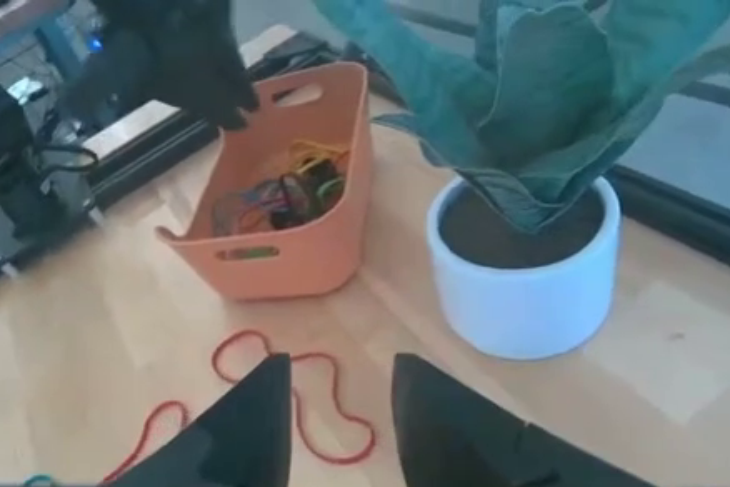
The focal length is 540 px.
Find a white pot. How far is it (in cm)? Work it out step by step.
Pixel: (525, 314)
Opposite edges: (433, 267), (615, 270)
Size in pixels = √((615 - 433)² + (270 - 267)²) = 182 px
Actual size ≈ 9.4 cm
Distance from the camera = focal length × actual size / size in pixels = 540 × 9.4 / 182 = 27.9 cm
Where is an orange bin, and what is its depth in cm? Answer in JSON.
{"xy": [295, 261], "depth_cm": 36.6}
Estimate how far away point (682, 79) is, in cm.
17.8
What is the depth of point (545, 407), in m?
0.293
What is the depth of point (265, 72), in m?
0.641
